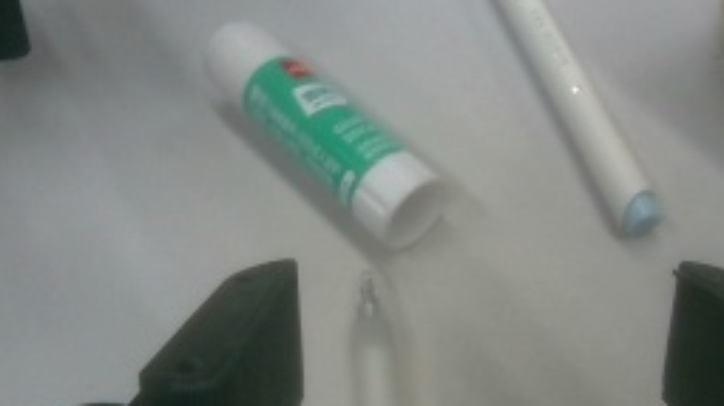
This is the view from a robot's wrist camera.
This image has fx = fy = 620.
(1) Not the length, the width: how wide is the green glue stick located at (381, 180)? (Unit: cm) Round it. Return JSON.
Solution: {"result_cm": 2}
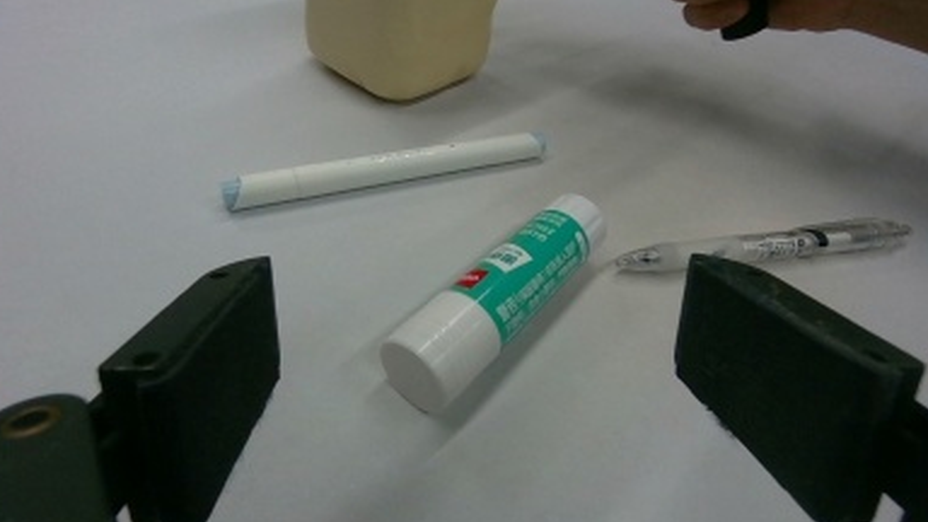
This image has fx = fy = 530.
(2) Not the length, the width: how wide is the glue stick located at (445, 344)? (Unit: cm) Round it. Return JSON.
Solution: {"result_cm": 2}
